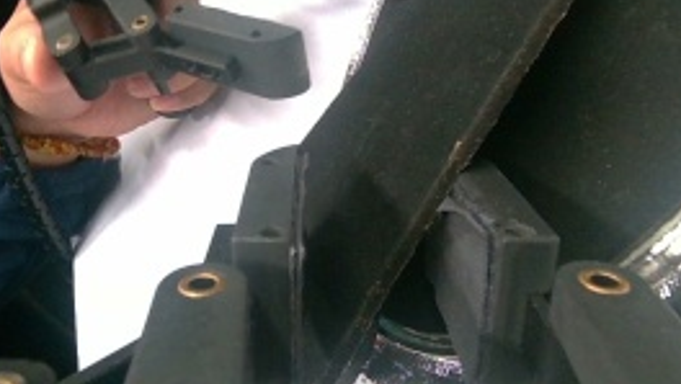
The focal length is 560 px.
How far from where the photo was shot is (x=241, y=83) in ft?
0.558

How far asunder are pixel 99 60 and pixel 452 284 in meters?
0.144

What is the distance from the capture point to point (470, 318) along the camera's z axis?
7.6cm

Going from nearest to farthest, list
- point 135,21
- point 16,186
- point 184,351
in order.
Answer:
point 184,351, point 135,21, point 16,186

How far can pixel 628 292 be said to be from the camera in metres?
0.063

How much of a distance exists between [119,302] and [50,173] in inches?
3.31

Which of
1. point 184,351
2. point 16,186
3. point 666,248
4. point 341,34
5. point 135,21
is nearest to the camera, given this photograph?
point 184,351

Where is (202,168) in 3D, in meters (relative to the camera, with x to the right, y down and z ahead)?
(-0.062, -0.011, 0.247)

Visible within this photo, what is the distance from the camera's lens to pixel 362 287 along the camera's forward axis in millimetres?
87

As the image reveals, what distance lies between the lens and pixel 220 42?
0.161 meters

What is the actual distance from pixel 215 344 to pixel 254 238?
0.055 ft

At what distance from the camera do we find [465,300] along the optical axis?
78 millimetres

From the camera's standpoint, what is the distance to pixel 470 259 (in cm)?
7.6

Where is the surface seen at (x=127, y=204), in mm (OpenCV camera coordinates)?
(-110, 6, 285)

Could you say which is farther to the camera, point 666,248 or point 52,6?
point 52,6

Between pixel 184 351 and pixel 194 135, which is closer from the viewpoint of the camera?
pixel 184 351

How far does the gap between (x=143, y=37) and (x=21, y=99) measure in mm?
110

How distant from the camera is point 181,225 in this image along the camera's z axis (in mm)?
235

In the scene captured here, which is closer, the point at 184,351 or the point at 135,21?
the point at 184,351

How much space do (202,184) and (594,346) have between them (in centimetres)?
20.3

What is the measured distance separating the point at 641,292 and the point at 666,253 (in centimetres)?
2.1

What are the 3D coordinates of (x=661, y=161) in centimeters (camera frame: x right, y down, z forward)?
(4.8, -0.5, 8.5)

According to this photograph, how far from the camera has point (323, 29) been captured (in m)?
0.231
